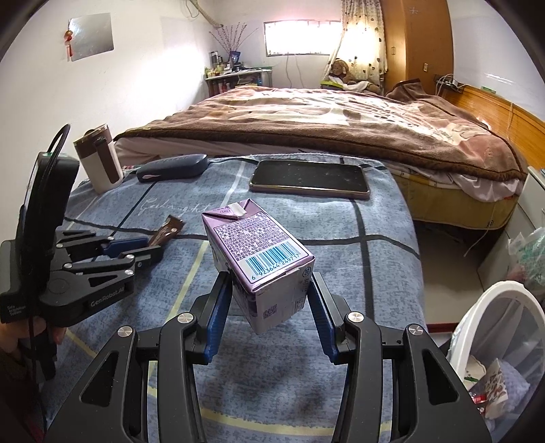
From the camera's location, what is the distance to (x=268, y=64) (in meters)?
2.06

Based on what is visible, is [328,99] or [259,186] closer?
[259,186]

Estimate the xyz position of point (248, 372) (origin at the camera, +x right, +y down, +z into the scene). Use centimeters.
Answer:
(-1.2, 9.6, 11.4)

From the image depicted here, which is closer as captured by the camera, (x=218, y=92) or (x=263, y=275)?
(x=263, y=275)

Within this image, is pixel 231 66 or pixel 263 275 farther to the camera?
pixel 231 66

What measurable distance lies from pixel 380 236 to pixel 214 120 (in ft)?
2.31

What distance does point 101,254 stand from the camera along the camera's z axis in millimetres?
160

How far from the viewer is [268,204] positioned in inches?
9.41

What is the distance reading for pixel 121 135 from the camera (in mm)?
623

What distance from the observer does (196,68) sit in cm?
175.0

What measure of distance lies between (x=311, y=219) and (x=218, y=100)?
1.22 meters

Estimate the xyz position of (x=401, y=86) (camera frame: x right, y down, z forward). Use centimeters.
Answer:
(120.0, -124.7, 126.3)

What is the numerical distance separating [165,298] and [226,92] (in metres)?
1.57

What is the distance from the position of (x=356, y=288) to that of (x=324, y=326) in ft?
0.27

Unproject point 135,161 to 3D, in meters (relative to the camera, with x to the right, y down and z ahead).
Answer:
(-0.495, -0.245, 0.649)

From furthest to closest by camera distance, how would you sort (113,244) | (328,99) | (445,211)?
(328,99), (445,211), (113,244)

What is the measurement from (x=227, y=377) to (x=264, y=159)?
28.6 centimetres

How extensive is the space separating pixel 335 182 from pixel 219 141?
45.5 centimetres

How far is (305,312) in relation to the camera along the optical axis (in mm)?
143

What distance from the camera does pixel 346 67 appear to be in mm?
1757

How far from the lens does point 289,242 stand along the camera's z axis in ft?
0.34

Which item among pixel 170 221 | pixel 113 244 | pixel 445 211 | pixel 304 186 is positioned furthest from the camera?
pixel 445 211

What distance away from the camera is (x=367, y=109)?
93.7 centimetres
